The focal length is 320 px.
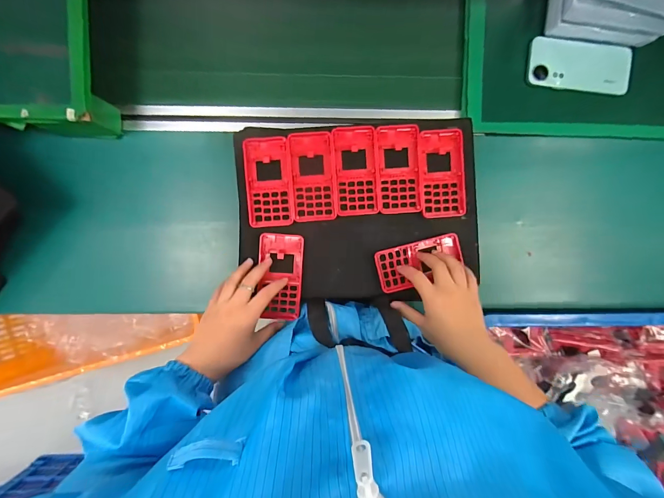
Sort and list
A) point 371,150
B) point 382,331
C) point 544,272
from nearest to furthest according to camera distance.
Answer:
point 382,331 → point 371,150 → point 544,272

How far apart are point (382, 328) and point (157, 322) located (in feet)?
2.538

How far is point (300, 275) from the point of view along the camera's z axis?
0.460 m

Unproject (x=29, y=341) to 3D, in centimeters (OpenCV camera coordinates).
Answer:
(-96.2, 29.5, 100.8)

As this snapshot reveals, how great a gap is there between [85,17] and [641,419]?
3.372 ft

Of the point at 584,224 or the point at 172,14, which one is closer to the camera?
the point at 172,14

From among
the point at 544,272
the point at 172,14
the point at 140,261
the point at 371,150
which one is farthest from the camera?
the point at 544,272

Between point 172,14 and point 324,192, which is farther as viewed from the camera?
point 172,14

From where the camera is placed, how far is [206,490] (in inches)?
7.05

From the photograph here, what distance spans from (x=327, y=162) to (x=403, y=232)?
15.3 cm

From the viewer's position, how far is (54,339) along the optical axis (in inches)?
38.05

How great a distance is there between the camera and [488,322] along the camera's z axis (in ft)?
1.689

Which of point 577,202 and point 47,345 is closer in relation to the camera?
point 577,202

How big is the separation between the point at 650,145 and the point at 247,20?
77.3 cm

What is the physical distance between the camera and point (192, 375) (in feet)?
1.160

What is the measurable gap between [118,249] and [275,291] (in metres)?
0.420

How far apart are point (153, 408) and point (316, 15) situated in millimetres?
691

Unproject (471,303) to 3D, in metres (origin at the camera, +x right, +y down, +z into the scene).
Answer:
(0.181, 0.071, 0.411)

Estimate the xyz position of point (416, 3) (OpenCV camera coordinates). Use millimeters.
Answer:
(148, -431, 556)

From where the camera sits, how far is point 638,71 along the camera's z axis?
0.536 m

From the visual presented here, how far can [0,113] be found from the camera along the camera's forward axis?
1.397ft

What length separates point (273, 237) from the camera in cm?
45.5

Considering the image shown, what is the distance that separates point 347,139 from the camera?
454 millimetres
